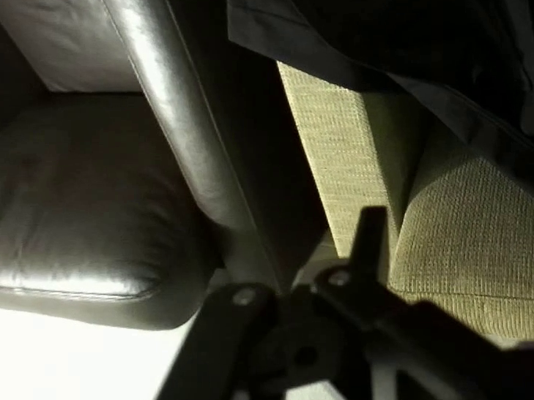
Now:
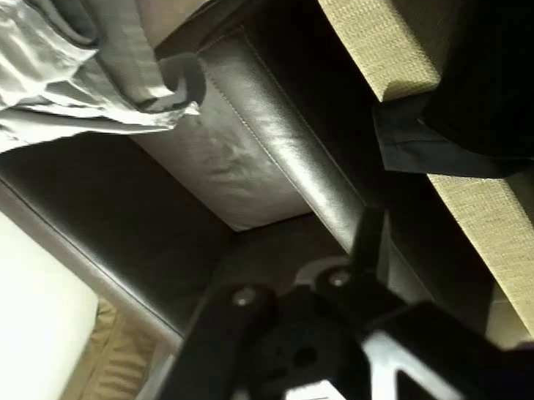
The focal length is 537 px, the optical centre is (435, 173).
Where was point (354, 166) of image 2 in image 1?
[196, 30]
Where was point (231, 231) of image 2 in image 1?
[42, 87]
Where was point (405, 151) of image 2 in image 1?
[256, 21]
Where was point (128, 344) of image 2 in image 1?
out of view
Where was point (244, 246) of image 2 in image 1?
[52, 108]
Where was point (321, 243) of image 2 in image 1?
[144, 126]
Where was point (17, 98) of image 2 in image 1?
out of view
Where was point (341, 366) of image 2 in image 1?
on the gripper
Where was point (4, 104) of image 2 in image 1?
out of view
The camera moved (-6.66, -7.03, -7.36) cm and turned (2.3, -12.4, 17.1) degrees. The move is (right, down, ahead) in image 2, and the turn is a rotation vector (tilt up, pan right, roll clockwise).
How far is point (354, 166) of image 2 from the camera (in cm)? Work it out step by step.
In image 1: (196, 30)
Lens distortion: small
Corrected for the turn = (196, 30) rotated by (-2.3, 12.4, -17.1) degrees = (299, 116)
Disparity in x = 299 - 354 = -55 px
Pixels from centre = 299 - 435 = -136 px
Depth = (focal length * move right - pixels from centre * move ahead) / disparity = (537 * (-6.66) - (-136) * (-7.36)) / (-55) = (-3576.42 - 1000.96) / (-55) = -4577.38 / (-55) = 83.2 cm
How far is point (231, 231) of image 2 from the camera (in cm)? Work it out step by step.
In image 1: (42, 87)
Lens distortion: small
Corrected for the turn = (42, 87) rotated by (-2.3, 12.4, -17.1) degrees = (194, 206)
Disparity in x = 194 - 231 = -37 px
Pixels from centre = 194 - 435 = -241 px
Depth = (focal length * move right - pixels from centre * move ahead) / disparity = (537 * (-6.66) - (-241) * (-7.36)) / (-37) = (-3576.42 - 1773.76) / (-37) = -5350.18 / (-37) = 144.6 cm
